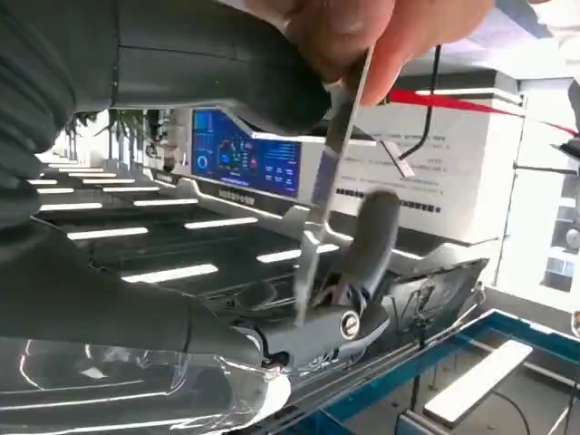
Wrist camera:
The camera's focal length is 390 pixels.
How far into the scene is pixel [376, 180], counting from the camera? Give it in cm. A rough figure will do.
616 cm
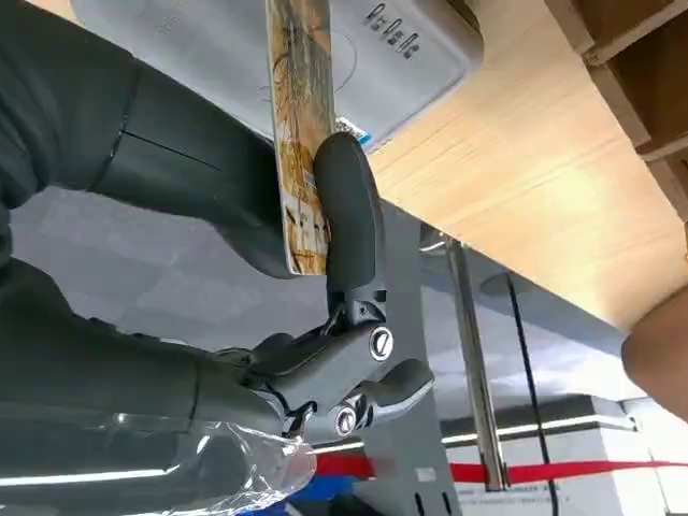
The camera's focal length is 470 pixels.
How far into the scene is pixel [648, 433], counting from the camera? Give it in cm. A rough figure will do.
526 cm
